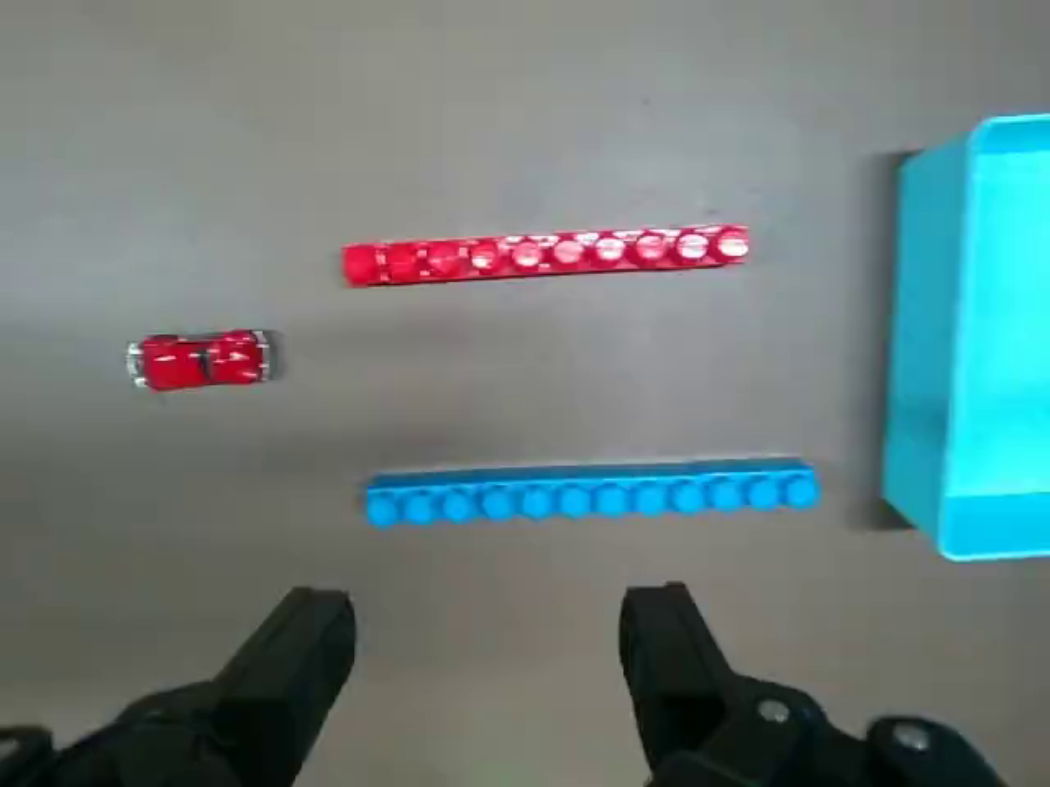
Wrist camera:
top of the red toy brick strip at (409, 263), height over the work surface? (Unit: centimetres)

approx. 5.2 centimetres

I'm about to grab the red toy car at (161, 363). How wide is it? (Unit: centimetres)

approx. 4.0 centimetres

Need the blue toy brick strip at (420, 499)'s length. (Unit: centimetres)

approx. 37.5 centimetres

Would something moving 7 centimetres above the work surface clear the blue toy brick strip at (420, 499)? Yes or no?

yes

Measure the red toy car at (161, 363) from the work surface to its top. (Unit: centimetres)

approx. 3.9 centimetres

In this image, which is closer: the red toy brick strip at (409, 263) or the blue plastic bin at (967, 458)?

the red toy brick strip

